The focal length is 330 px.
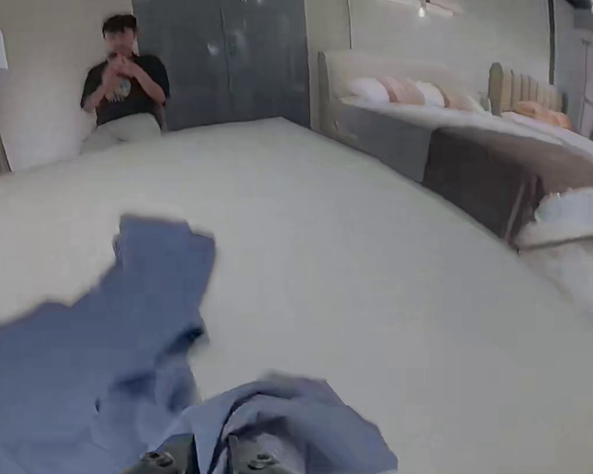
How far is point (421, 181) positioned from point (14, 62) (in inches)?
126.15

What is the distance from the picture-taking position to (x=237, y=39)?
2.585 meters

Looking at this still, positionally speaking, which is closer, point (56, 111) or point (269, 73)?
point (56, 111)

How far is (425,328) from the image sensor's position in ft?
1.046

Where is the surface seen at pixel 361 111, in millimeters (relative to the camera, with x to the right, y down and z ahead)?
(534, -986, 2517)

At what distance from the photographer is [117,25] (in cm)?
145.3

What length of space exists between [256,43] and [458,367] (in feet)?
9.969

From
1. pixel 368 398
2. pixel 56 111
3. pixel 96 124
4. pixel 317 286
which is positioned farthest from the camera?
pixel 56 111

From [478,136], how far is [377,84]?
4.484 feet

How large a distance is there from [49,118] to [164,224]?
2.673 metres

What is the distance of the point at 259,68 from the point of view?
2770 millimetres

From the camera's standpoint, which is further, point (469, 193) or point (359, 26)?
point (359, 26)

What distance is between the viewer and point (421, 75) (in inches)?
119.53

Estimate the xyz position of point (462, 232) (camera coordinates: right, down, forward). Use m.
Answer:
(0.282, -0.017, 0.527)

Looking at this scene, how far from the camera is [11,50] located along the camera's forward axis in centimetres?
179.8

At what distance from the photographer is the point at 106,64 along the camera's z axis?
1.545 metres

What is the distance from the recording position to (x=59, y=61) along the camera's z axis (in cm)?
202.9

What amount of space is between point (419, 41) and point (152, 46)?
2.613m

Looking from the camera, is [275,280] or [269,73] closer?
[275,280]

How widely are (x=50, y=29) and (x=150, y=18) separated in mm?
842

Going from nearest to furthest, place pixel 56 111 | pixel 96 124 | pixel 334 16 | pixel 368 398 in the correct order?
pixel 368 398 → pixel 96 124 → pixel 56 111 → pixel 334 16

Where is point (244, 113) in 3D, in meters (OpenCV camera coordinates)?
(-0.430, -1.136, 2.904)

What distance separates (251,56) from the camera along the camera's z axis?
8.825 feet
